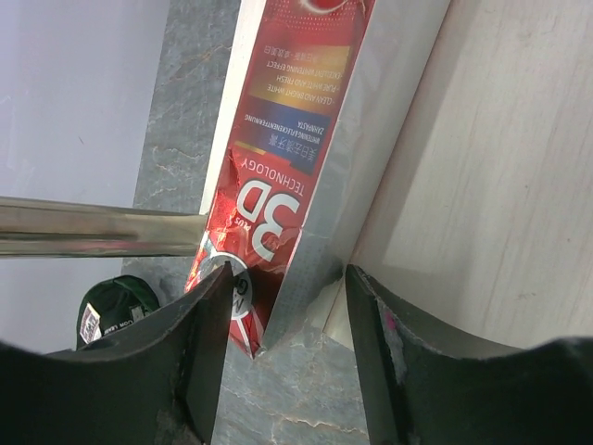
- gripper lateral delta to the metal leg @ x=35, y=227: left 4 in
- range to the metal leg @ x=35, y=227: 6 in
